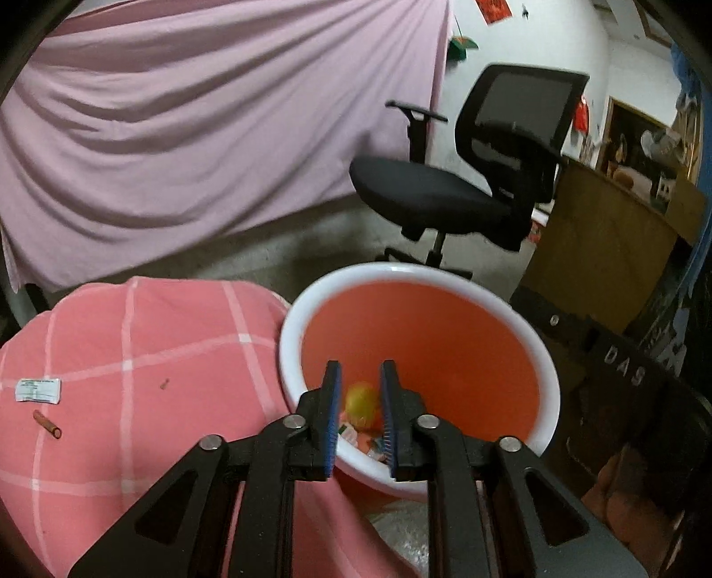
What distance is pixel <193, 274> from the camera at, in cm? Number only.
94

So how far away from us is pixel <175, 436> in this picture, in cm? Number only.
13

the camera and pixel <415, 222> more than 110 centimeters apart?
No

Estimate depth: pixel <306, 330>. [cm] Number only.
25

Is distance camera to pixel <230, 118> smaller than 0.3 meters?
No

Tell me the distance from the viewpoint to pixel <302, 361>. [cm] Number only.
22

